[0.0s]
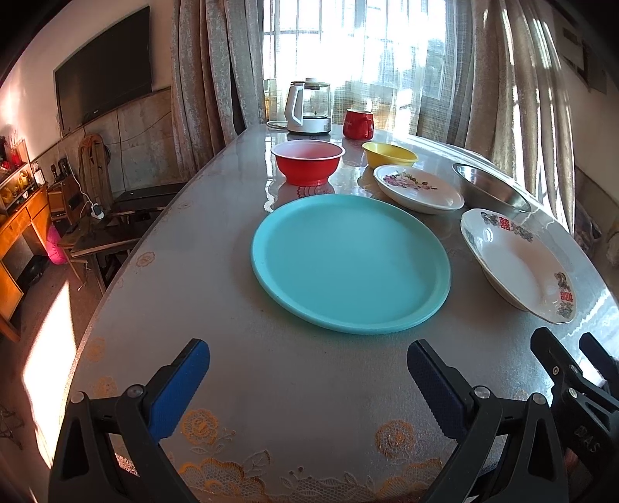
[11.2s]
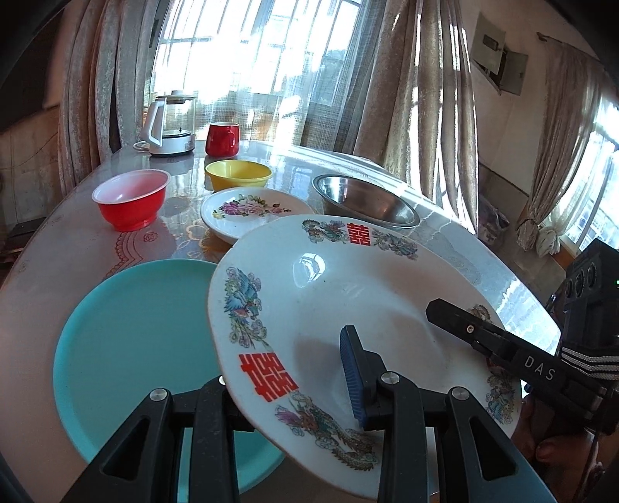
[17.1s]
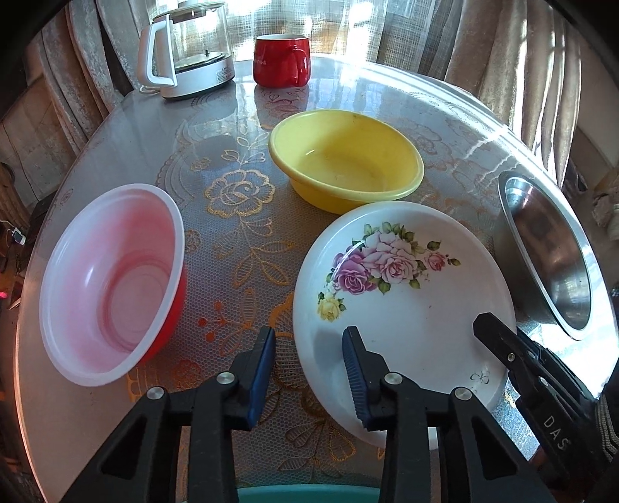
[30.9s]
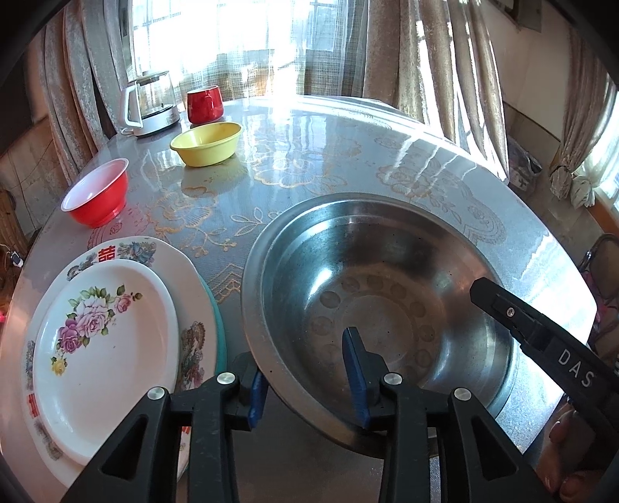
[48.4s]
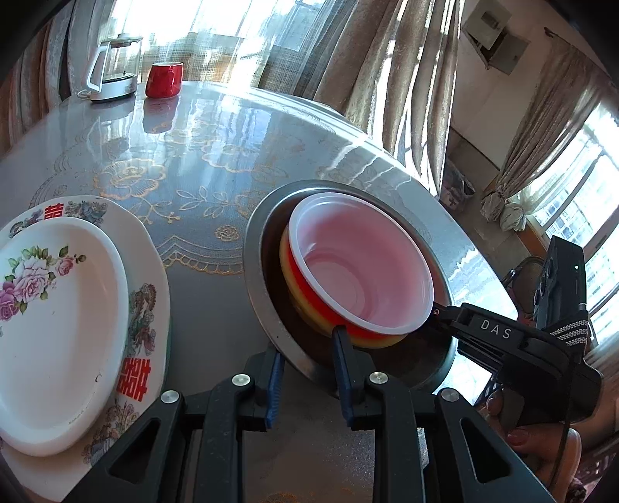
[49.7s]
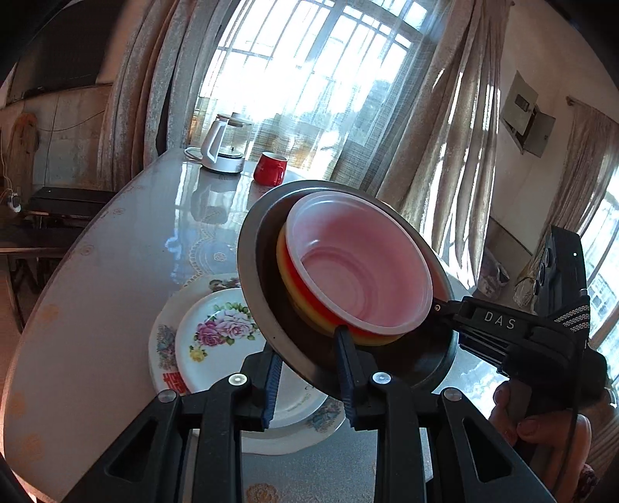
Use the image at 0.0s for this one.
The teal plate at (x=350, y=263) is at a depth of 22.5 centimetres.
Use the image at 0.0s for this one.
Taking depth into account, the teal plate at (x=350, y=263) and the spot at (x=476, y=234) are 17.5 centimetres apart.
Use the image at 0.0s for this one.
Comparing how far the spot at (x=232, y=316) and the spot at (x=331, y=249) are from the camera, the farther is the spot at (x=331, y=249).
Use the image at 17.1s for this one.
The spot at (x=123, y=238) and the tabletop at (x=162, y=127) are 20.3 centimetres apart.
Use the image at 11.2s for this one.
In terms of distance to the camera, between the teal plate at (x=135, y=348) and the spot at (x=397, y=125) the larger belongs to the spot at (x=397, y=125).
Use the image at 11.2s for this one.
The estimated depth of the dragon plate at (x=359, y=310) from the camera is 15.7 centimetres.
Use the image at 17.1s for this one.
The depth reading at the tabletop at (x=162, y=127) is 22.6 centimetres.
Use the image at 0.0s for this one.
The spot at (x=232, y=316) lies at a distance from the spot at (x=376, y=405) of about 12.8 centimetres.
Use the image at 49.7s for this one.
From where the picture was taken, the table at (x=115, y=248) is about 27.1 centimetres away.
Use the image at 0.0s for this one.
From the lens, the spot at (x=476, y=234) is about 23.9 centimetres away.
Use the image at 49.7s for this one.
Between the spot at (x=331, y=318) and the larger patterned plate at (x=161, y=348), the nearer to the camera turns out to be the spot at (x=331, y=318).
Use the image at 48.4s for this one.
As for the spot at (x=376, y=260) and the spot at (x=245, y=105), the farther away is the spot at (x=245, y=105).
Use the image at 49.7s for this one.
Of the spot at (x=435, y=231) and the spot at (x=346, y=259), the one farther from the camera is the spot at (x=435, y=231).
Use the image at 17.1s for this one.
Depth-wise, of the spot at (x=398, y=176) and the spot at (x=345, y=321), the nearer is the spot at (x=345, y=321).
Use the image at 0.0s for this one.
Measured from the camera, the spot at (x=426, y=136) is 96.9 centimetres away.
